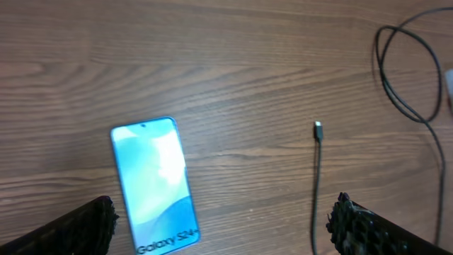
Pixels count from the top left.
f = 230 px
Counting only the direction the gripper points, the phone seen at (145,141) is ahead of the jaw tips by seventeen centimetres.
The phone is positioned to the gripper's left.
